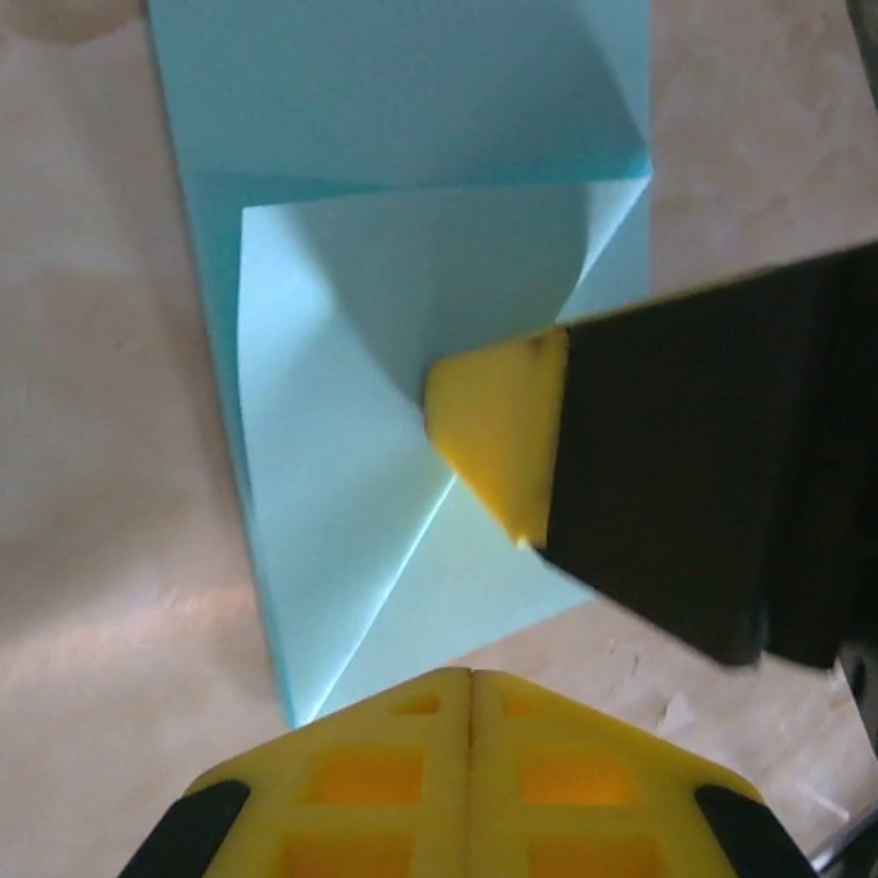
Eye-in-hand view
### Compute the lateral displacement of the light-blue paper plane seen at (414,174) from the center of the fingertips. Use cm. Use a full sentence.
Lining my fingers up with the light-blue paper plane seen at (414,174) takes a sideways move of 1.0 centimetres to the left.

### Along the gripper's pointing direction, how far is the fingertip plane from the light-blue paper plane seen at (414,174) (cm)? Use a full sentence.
Only counting the approach direction, the light-blue paper plane seen at (414,174) is forward of the fingertip plane by 6.4 centimetres.

